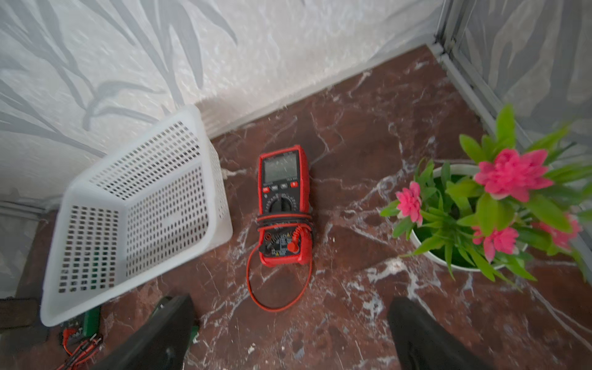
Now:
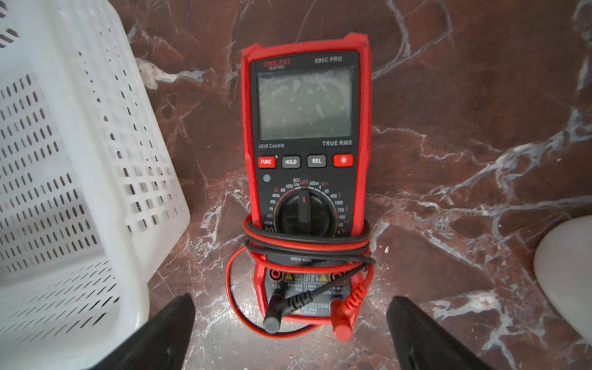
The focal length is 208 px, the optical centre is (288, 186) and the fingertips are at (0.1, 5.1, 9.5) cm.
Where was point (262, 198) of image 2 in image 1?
[263, 203]
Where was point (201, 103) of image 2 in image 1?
[244, 181]
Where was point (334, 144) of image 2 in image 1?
[291, 179]
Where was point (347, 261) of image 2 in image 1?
[296, 221]
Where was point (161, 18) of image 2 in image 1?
[233, 153]
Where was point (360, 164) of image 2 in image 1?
[300, 184]
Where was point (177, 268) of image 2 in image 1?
[221, 268]
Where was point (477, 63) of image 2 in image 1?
[356, 149]
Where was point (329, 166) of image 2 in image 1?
[289, 187]
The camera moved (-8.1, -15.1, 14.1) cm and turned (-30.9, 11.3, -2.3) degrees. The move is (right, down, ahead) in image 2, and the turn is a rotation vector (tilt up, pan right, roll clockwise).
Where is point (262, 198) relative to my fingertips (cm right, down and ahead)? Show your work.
In image 1: (263, 203)
Lens distortion: small
With the camera's turn undone = (263, 203) rotated by (30.9, -11.3, 2.3) degrees = (215, 79)
Parallax in y = 79 − 198 = -119 px
Pixels from centre = 79 − 186 = -107 px
Depth = (focal length × move down − pixels from centre × move ahead) / parallax = (208 × (-15.1) − (-107) × 14.1) / (-119) = (-3140.8 − (-1508.7)) / (-119) = -1632.1 / (-119) = 13.7 cm
Right of the camera = (x − centre x) × depth / focal length = (262 − 288) × 13.7 / 208 = -1.7 cm
Down from the camera = (y − centre y) × depth / focal length = (198 − 186) × 13.7 / 208 = 0.8 cm
Offset = (right, down, depth) − fingertips = (-1.7, 0.8, 13.7) − (0.1, 5.1, 9.5) = (-1.8, -4.3, 4.2) cm
Would closing now pinch that exact spot? no
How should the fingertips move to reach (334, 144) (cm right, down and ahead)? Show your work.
In image 1: (291, 179)
Lens distortion: small
With the camera's turn undone = (291, 179) rotated by (30.9, -11.3, 2.3) degrees = (248, 49)
Parallax in y = 49 − 144 = -95 px
Pixels from centre = 49 − 186 = -137 px
Depth = (focal length × move down − pixels from centre × move ahead) / parallax = (208 × (-15.1) − (-137) × 14.1) / (-95) = (-3140.8 − (-1931.7)) / (-95) = -1209.1 / (-95) = 12.7 cm
Right of the camera ≈ 2.8 cm
Down from the camera ≈ -2.4 cm
Offset = (right, down, depth) − fingertips = (2.8, -2.4, 12.7) − (0.1, 5.1, 9.5) = (2.7, -7.5, 3.2) cm
Would closing now pinch that exact spot? no
